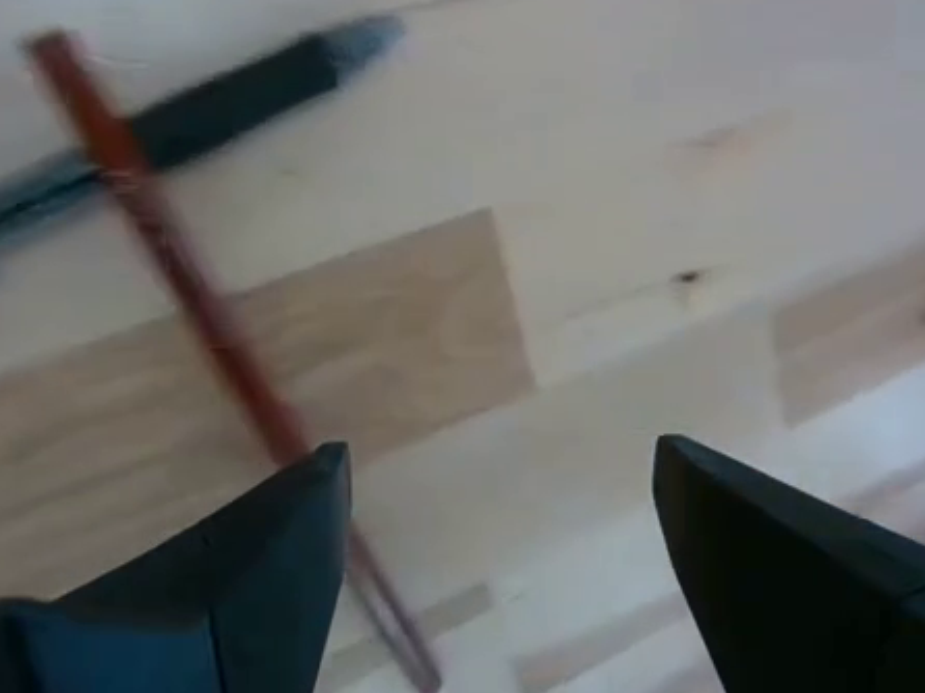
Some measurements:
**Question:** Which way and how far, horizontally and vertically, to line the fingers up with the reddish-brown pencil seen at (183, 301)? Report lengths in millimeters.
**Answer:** left 63 and up 18

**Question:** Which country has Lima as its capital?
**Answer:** Peru

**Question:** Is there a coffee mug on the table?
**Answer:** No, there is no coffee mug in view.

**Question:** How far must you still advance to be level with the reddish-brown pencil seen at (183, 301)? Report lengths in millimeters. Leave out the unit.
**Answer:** 37

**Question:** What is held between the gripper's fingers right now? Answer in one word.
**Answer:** Nothing

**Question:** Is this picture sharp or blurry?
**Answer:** The picture is rather blurry, with soft edges throughout.

